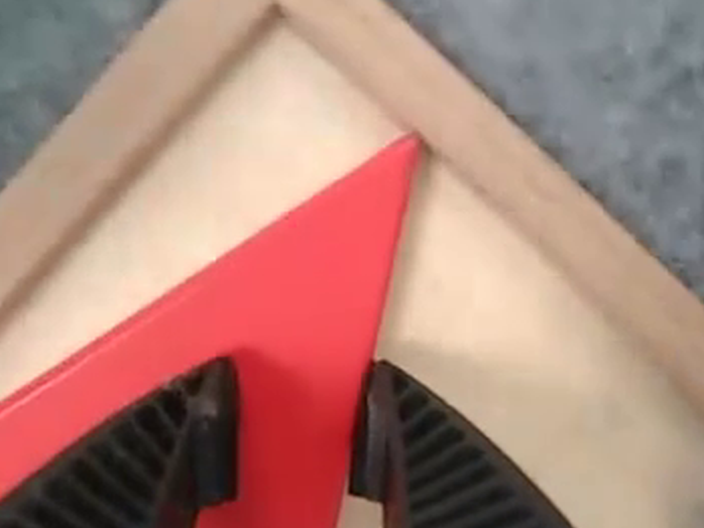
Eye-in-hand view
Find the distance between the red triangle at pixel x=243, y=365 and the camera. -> About 125 millimetres
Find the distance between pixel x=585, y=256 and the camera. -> About 129 millimetres
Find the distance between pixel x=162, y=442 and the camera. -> About 109 millimetres
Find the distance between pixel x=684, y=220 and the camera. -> About 140 millimetres
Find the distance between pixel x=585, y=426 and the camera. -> About 136 millimetres
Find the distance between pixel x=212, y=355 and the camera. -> About 125 millimetres
